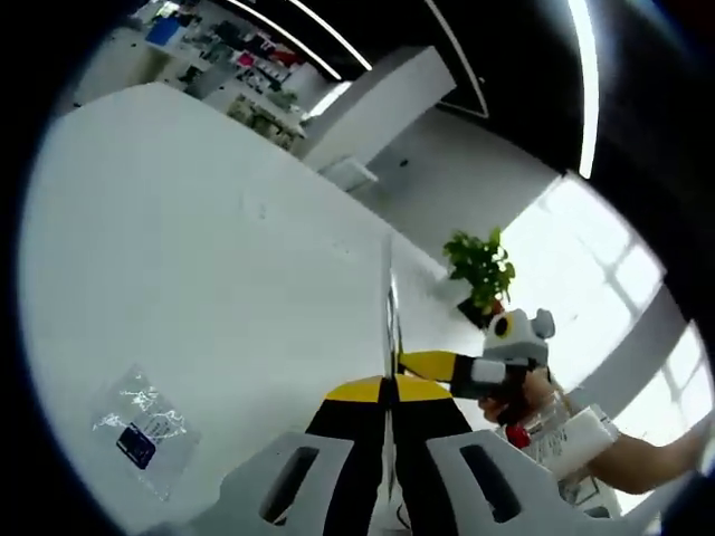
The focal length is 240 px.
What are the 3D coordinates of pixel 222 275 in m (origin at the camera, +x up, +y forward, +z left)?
(0.000, 0.204, 0.162)

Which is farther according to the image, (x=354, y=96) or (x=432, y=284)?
(x=354, y=96)

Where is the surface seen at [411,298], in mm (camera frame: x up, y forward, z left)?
(-63, 635, -82)

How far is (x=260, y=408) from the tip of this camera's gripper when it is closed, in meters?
0.105

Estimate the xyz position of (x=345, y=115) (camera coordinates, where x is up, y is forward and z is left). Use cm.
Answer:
(163.4, 200.8, 36.2)

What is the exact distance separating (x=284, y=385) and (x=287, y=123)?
228.7cm

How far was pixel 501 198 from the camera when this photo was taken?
7.377ft

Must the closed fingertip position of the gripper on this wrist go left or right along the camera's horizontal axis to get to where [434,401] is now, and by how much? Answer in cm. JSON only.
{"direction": "right", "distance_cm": 2.3}

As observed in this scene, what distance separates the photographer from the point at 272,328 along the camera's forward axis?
0.212m

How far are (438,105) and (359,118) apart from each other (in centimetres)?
164.2

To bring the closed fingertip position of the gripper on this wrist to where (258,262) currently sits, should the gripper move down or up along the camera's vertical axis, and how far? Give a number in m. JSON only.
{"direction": "up", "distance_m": 0.065}

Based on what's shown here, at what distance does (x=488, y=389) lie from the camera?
184 millimetres

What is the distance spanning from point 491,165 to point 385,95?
143.4 centimetres

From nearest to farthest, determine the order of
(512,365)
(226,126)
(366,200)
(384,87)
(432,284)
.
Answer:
(512,365) → (226,126) → (432,284) → (384,87) → (366,200)

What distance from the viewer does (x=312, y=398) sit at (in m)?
0.188

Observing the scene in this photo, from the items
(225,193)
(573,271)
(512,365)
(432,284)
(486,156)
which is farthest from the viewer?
(486,156)

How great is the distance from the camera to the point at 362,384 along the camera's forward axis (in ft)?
0.312

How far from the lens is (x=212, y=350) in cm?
14.4

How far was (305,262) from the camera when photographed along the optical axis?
350 millimetres

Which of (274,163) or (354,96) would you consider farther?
(354,96)

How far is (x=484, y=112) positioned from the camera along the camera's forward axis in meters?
2.429

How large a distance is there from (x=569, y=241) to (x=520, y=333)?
2395 mm

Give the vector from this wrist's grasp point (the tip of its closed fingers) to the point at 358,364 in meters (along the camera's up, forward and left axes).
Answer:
(-0.058, 0.148, 0.025)

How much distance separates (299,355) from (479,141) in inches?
124.68

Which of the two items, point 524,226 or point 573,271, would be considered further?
point 524,226

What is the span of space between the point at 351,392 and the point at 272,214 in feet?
1.199

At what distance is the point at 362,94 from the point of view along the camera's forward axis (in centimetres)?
192.8
